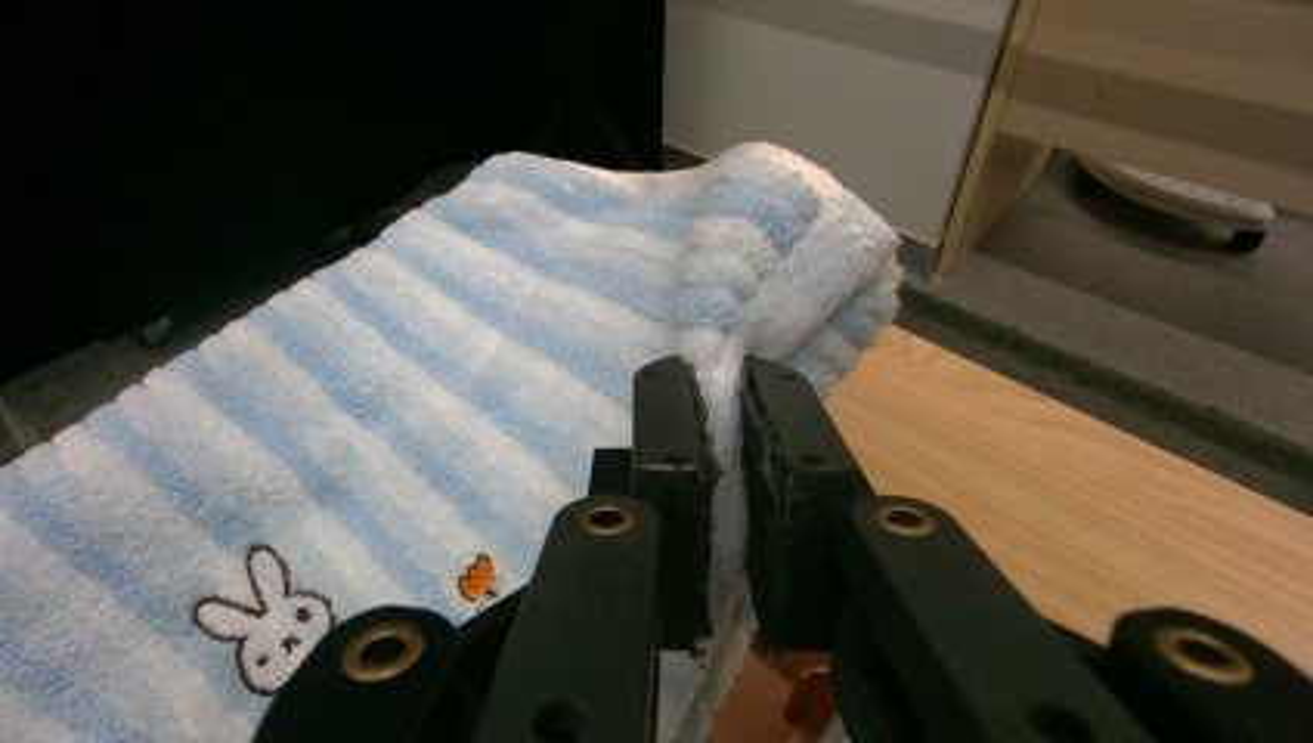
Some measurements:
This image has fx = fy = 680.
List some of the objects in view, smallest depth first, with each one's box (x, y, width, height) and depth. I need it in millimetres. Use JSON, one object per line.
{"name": "brown object", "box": [712, 328, 601, 415], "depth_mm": 299}
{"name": "brown object", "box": [935, 0, 378, 276], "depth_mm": 957}

